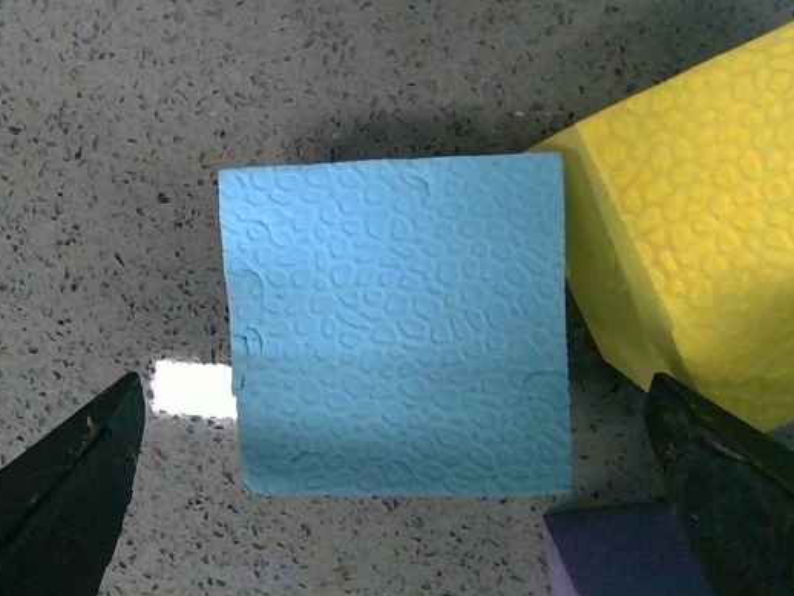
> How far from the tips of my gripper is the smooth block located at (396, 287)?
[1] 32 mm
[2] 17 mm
2
